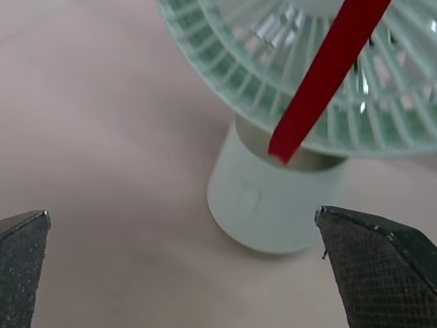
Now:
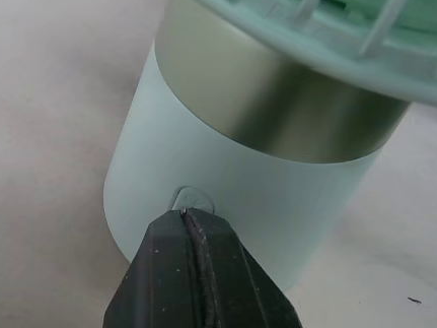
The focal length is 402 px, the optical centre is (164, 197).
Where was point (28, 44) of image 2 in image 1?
[167, 111]
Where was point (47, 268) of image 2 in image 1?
[188, 240]
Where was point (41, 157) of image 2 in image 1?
[180, 182]
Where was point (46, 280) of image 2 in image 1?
[188, 246]
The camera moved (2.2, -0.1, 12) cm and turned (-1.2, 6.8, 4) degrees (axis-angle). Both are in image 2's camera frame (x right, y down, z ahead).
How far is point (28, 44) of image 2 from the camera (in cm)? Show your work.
Same point in image 1: (167, 111)
Lens distortion: small
Corrected for the turn = (167, 111) rotated by (1.2, -6.8, -4) degrees = (113, 103)
Disparity in x = 113 - 28 = 85 px
Pixels from centre = 113 - 164 = -51 px
Depth = (focal length * move right - pixels from centre * move ahead) / disparity = (402 * 2.2 - (-51) * 12) / 85 = (884.4 - (-612)) / 85 = 1496.4 / 85 = 17.6 cm
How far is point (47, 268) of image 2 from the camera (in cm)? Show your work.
Same point in image 1: (188, 240)
Lens distortion: small
Corrected for the turn = (188, 240) rotated by (1.2, -6.8, -4) degrees = (143, 231)
Disparity in x = 143 - 47 = 96 px
Pixels from centre = 143 - 164 = -21 px
Depth = (focal length * move right - pixels from centre * move ahead) / disparity = (402 * 2.2 - (-21) * 12) / 96 = (884.4 - (-252)) / 96 = 1136.4 / 96 = 11.8 cm
